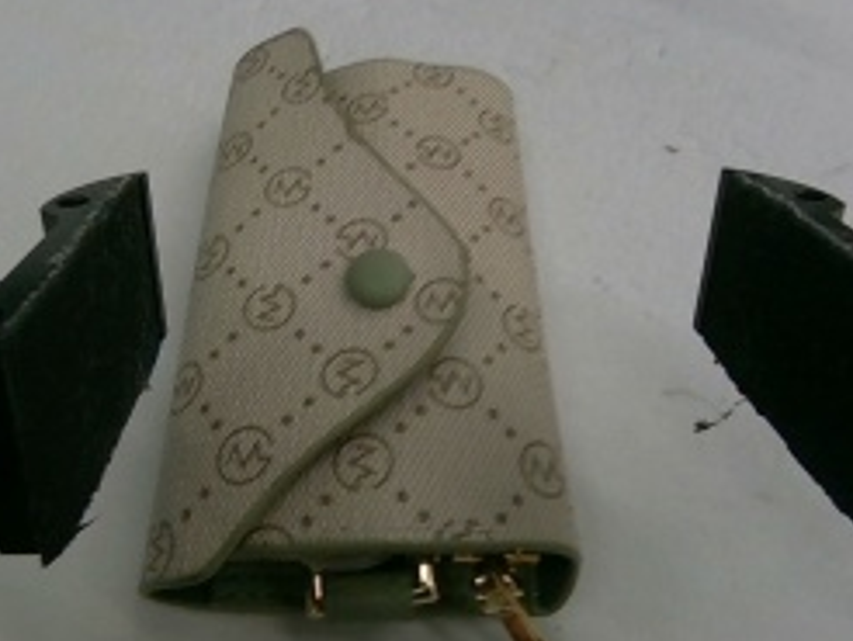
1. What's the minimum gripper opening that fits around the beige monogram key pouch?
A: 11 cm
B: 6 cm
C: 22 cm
B: 6 cm
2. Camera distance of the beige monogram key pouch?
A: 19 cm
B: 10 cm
B: 10 cm
